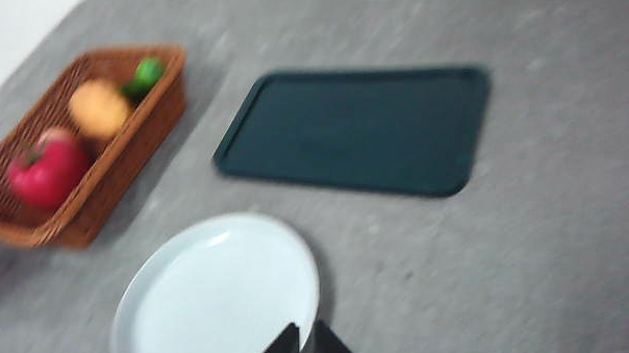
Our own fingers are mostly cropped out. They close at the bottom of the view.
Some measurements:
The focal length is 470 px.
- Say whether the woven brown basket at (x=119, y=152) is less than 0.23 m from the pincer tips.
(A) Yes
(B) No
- (B)
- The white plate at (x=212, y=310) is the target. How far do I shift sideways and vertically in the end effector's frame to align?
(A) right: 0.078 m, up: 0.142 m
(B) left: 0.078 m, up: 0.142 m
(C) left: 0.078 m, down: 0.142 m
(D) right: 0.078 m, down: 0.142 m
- (C)
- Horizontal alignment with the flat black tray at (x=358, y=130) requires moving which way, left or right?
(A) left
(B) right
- (B)
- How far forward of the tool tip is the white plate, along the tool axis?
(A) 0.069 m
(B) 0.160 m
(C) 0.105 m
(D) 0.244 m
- (D)
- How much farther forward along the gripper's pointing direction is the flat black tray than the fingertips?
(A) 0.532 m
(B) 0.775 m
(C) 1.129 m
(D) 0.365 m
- (D)
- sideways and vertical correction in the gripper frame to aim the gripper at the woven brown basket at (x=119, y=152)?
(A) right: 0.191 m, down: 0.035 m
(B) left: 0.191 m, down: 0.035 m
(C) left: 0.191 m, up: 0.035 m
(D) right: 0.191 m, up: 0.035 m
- (B)
